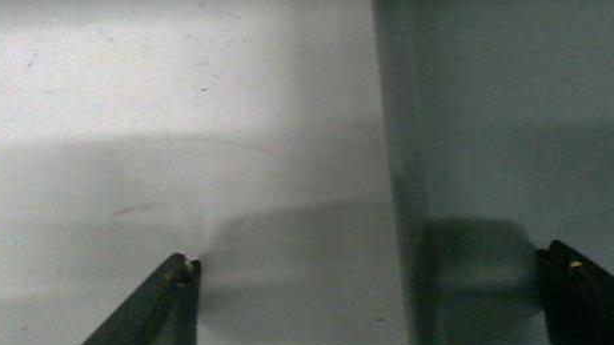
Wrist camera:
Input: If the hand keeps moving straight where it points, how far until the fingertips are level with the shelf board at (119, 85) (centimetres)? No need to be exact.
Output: 3
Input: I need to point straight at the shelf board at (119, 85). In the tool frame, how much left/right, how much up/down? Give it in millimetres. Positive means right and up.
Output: -49, 26
